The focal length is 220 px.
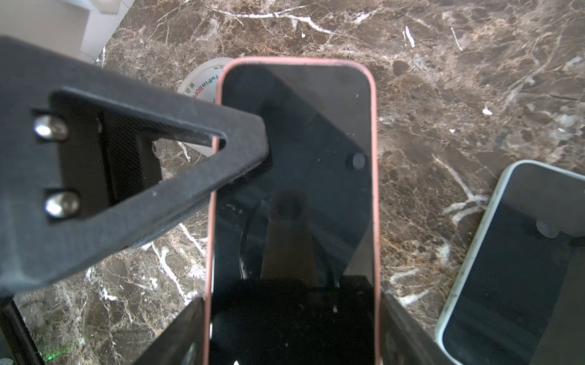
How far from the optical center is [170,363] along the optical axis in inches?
2.56

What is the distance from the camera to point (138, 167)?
0.103 meters

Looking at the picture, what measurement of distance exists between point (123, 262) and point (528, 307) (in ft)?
1.258

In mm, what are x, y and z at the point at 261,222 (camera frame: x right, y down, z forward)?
(-13, 16, 92)

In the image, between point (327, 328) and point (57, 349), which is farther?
point (57, 349)

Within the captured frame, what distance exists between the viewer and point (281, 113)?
0.098 meters

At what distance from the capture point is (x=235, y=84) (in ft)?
0.325

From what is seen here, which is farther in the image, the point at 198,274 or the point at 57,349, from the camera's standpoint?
the point at 57,349

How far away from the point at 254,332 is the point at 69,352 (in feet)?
1.068

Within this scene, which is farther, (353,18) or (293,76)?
(353,18)

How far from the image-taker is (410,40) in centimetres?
22.7

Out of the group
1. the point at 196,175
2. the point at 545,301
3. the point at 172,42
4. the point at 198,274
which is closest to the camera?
the point at 196,175

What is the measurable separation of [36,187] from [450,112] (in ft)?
0.864

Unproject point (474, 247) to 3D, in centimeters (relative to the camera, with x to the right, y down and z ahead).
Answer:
(13.5, 4.5, 16.0)

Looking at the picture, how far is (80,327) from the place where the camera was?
0.256 meters

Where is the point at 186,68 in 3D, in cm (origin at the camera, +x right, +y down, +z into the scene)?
(-15.3, -15.4, 31.3)

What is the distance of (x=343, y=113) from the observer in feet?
0.322

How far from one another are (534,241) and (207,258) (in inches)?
8.47

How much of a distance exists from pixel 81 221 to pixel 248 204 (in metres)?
0.052

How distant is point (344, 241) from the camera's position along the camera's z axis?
91 mm

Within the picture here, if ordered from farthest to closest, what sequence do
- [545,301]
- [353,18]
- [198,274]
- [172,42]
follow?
[172,42] > [353,18] > [198,274] > [545,301]

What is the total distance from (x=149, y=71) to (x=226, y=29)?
13.8cm

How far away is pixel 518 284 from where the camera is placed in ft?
0.488
